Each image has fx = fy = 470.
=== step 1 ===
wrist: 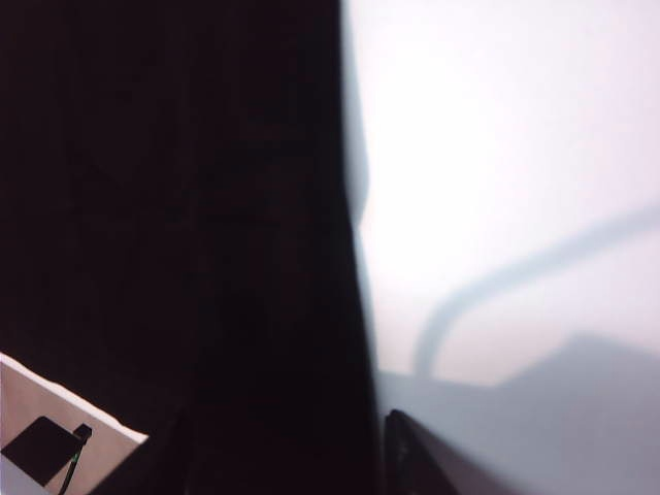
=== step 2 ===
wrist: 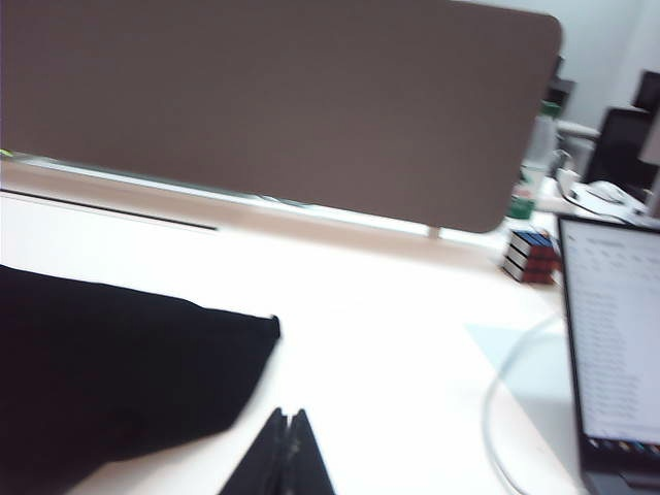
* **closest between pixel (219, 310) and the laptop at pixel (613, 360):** the laptop at pixel (613, 360)
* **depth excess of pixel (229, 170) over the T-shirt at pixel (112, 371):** 41.3 centimetres
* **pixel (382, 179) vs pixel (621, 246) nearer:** pixel (621, 246)
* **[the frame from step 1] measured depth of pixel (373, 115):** 8.8 centimetres
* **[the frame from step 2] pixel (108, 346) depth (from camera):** 36.7 centimetres
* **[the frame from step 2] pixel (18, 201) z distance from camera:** 64.6 centimetres
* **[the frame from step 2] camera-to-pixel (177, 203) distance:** 73.0 centimetres
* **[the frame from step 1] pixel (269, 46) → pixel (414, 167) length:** 3.9 centimetres
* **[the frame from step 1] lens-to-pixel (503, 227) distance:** 8.0 centimetres
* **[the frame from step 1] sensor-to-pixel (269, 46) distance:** 9.6 centimetres
